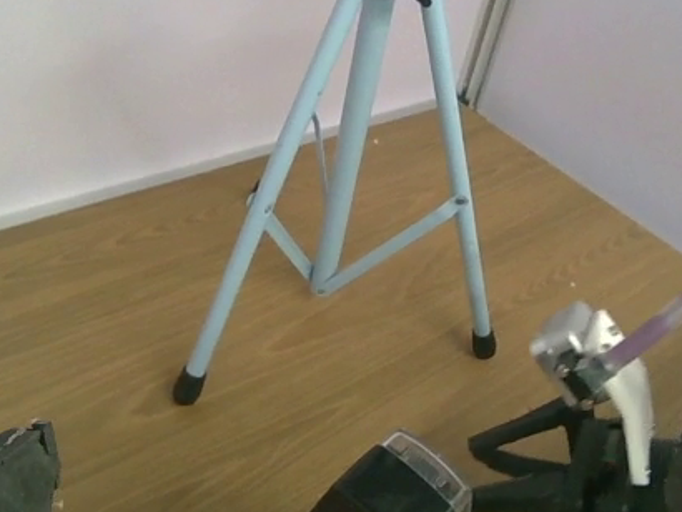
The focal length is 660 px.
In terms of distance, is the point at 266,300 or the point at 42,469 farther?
the point at 266,300

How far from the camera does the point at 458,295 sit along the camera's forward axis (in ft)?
1.94

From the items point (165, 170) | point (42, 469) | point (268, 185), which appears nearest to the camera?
point (42, 469)

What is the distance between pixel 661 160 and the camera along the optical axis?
73.9 centimetres

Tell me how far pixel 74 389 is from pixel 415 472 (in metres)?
0.31

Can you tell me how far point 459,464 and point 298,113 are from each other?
26.8 cm

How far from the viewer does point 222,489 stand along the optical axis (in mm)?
422

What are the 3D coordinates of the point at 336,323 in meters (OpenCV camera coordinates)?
(-0.003, 0.055, 0.543)

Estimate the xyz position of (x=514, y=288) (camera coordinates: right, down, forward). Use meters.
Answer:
(0.163, 0.030, 0.611)

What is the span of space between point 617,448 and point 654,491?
0.077 ft

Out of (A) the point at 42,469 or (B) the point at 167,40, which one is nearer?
(A) the point at 42,469

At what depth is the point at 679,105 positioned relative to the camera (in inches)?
27.62

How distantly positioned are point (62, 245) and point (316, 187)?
25.1cm

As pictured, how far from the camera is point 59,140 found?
0.58 m

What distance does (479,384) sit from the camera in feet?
1.70

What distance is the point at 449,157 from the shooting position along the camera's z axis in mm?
432

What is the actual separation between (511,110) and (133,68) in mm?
518

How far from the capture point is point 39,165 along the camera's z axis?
0.59 meters

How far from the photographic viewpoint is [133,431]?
44.2 centimetres

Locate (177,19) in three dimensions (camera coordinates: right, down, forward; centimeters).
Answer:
(-14.7, -21.3, 58.0)

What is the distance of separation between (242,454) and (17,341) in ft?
0.61

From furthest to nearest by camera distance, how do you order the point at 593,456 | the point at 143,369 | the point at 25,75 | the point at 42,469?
the point at 25,75
the point at 143,369
the point at 593,456
the point at 42,469

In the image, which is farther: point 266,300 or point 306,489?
point 266,300
